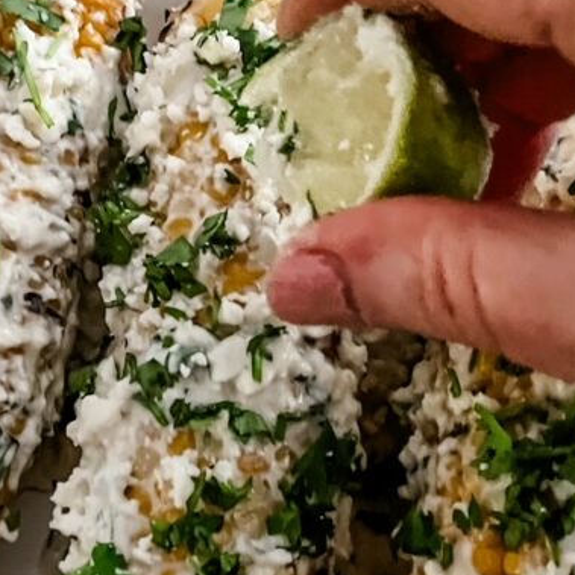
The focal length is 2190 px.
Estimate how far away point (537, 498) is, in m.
0.346
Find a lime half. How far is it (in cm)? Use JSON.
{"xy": [367, 117], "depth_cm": 33.8}
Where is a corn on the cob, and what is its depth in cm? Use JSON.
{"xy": [199, 457], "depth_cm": 36.9}
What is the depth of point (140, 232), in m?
0.394
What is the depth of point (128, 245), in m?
0.397
